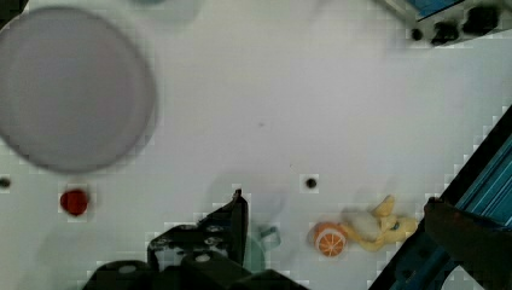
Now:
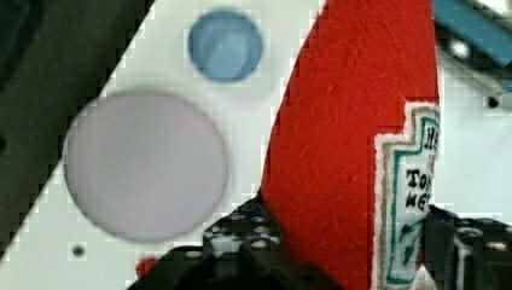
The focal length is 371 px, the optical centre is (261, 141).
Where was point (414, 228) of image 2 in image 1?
moved
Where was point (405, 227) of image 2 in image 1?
moved
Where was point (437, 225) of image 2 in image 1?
on the gripper
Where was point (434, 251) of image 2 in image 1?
on the gripper
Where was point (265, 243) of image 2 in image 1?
on the gripper
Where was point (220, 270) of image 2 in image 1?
on the gripper
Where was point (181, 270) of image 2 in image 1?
on the gripper
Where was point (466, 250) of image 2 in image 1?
on the gripper
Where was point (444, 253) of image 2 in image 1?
on the gripper
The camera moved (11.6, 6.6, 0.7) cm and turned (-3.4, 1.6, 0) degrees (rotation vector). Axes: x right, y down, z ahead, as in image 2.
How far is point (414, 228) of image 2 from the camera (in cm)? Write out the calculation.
In image 1: it moved, so can't triangulate
Depth ≈ 13.1 cm
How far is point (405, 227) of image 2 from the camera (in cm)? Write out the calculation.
In image 1: it moved, so can't triangulate
Depth ≈ 13.0 cm
